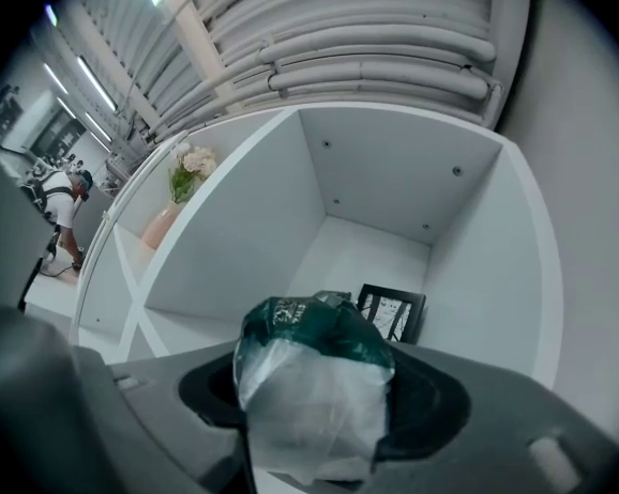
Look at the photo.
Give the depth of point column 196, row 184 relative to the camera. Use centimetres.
Around 38.0 cm.

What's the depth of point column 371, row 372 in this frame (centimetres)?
Around 6.6 cm.

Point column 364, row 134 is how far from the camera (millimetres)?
Around 189 mm.

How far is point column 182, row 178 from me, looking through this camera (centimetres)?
Around 35.5 cm.

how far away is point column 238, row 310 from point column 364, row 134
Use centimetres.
Around 30.3 cm.

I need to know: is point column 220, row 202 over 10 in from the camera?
No.

